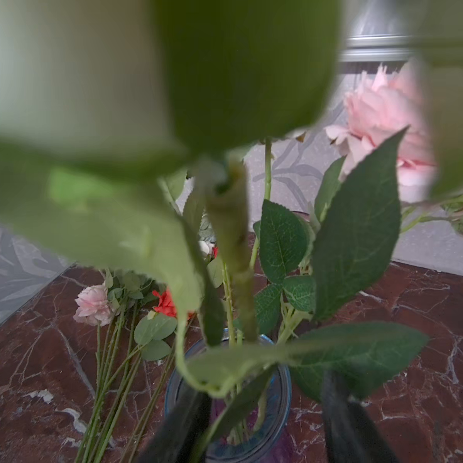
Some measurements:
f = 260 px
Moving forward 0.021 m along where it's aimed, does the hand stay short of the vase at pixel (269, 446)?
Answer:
Yes.
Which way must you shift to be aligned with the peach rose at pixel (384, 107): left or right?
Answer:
Right.
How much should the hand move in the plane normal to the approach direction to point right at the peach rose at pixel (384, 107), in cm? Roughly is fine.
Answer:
Right by 5 cm / up by 8 cm.
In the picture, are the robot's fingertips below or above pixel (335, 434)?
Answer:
Above.
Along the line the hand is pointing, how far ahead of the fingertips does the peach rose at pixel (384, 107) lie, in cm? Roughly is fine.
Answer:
6 cm.
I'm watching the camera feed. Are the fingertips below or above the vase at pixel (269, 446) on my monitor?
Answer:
Above.
